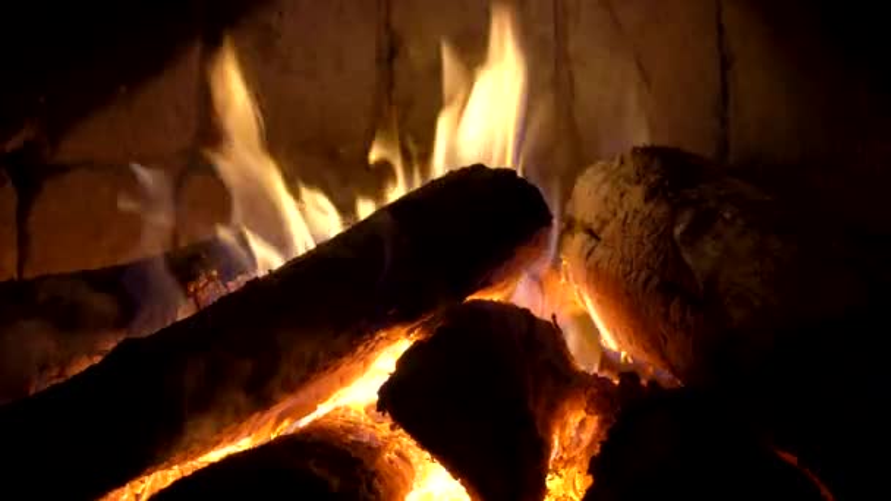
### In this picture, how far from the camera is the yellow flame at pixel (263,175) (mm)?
1042 mm

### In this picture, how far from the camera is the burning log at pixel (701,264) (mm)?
758 mm

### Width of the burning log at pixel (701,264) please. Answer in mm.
112 mm

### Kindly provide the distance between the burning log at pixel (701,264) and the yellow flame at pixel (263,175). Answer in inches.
15.9 in

